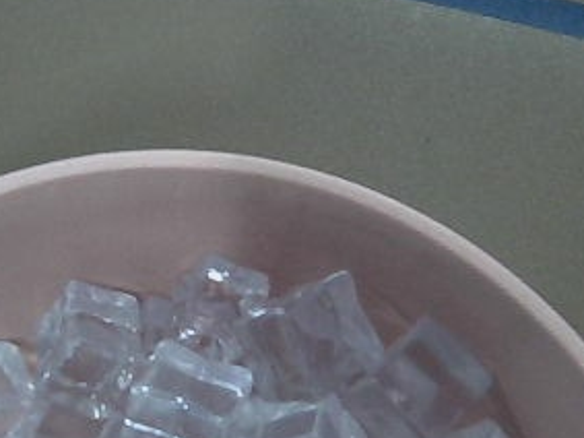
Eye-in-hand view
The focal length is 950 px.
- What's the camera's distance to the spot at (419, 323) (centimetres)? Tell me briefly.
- 21.3 cm from the camera.
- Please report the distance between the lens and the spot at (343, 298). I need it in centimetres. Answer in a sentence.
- I'd say 21.6 cm.
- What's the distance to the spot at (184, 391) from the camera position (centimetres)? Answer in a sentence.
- Its depth is about 21.7 cm.
